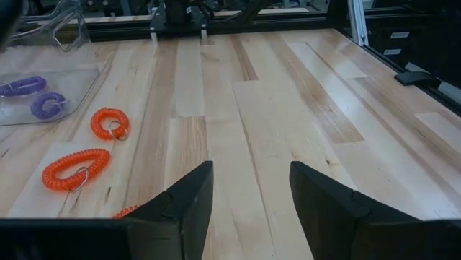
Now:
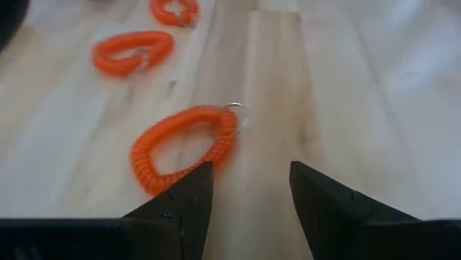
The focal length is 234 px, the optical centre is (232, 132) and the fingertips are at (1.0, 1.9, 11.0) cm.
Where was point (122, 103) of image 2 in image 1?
[69, 213]
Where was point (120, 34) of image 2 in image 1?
[66, 156]
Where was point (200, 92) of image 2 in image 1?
[130, 194]
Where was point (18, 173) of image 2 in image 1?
out of view
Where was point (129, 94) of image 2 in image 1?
[74, 204]
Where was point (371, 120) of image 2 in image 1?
[249, 197]
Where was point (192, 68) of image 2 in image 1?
[125, 174]
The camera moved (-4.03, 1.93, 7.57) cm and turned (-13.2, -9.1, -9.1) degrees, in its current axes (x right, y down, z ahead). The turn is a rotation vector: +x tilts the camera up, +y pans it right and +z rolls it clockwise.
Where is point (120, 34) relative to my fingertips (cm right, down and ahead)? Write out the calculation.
Match in image 1: (66, 156)
Lens distortion: small
Corrected for the turn = (66, 156) rotated by (13.2, 9.1, 9.1) degrees = (117, 80)
Shift in y = 80 - 34 = 46 px
Pixels from centre = 80 - 132 = -52 px
Depth = (focal length * move down - pixels from centre * move ahead) / shift = (234 * 1.93 - (-52) * 7.57) / 46 = (451.62 - (-393.64)) / 46 = 845.26 / 46 = 18.4 cm
Right of the camera = (x - centre x) * depth / focal length = (120 - 232) * 18.4 / 234 = -8.8 cm
Down from the camera = (y - centre y) * depth / focal length = (34 - 132) * 18.4 / 234 = -7.7 cm
Offset = (right, down, depth) - fingertips = (-8.8, -7.7, 18.4) - (1.0, 1.9, 11.0) = (-9.8, -9.6, 7.4) cm
Between the fingers? no
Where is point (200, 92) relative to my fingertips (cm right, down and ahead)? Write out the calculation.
Match in image 1: (130, 194)
Lens distortion: small
Corrected for the turn = (130, 194) rotated by (13.2, 9.1, 9.1) degrees = (170, 124)
Shift in y = 124 - 92 = 32 px
Pixels from centre = 124 - 132 = -8 px
Depth = (focal length * move down - pixels from centre * move ahead) / shift = (234 * 1.93 - (-8) * 7.57) / 32 = (451.62 - (-60.56)) / 32 = 512.18 / 32 = 16.0 cm
Right of the camera = (x - centre x) * depth / focal length = (200 - 232) * 16.0 / 234 = -2.2 cm
Down from the camera = (y - centre y) * depth / focal length = (92 - 132) * 16.0 / 234 = -2.7 cm
Offset = (right, down, depth) - fingertips = (-2.2, -2.7, 16.0) - (1.0, 1.9, 11.0) = (-3.2, -4.6, 5.0) cm
Between the fingers? no
